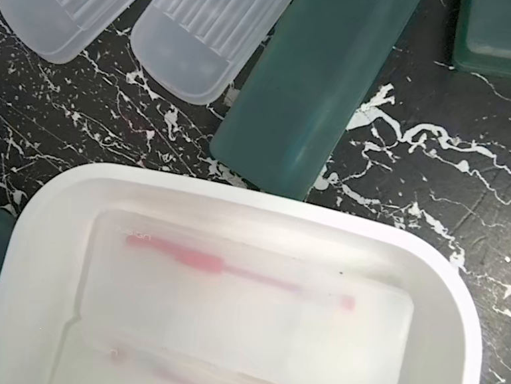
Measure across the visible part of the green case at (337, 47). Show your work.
Real span ≈ 7.1 cm
Edges: (282, 15), (379, 71)
Apparent span = √((379 − 282)² + (71 − 15)²) = 112 px
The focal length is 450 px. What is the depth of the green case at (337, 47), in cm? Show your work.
Distance = focal length × real span / apparent span = 450 × 7.1 / 112 = 28.5 cm
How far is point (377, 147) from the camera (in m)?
0.296
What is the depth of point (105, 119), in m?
0.324
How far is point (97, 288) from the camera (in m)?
0.287
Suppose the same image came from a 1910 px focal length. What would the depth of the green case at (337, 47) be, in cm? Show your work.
Distance = focal length × real span / apparent span = 1910 × 7.1 / 112 = 121.1 cm
